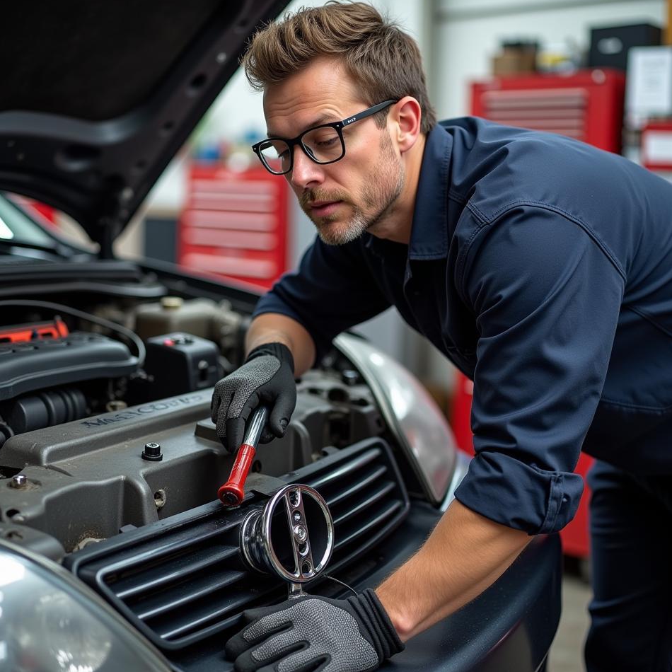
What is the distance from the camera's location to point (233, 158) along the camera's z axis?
184 inches

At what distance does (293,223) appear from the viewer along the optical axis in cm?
424

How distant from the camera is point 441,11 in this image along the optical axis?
170 inches

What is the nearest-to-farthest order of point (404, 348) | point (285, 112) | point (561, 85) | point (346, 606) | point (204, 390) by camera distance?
point (346, 606)
point (285, 112)
point (204, 390)
point (561, 85)
point (404, 348)

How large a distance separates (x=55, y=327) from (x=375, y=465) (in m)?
0.62

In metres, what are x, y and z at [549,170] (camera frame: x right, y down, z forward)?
(0.29, -0.22, 1.14)

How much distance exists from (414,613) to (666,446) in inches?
22.8

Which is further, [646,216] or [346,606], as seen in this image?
[646,216]

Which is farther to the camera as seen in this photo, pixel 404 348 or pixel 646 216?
pixel 404 348

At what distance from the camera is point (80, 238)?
6.22m

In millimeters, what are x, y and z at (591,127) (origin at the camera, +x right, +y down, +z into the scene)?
(899, -735, 2971)

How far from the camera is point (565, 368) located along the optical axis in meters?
1.00

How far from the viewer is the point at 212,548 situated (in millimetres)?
1051

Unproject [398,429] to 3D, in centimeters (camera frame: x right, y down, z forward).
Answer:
(11, 17, 151)

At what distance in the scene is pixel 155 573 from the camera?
0.97m

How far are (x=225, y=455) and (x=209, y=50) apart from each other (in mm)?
893

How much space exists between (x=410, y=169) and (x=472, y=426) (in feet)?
1.49

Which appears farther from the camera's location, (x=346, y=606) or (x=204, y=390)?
(x=204, y=390)

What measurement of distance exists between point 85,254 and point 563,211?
1349 mm

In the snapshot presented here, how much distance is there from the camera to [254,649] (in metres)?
0.93

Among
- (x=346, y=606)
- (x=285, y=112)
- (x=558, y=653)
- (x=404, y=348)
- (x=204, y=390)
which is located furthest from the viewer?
(x=404, y=348)

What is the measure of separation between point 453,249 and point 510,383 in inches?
9.6

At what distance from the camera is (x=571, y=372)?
1006mm
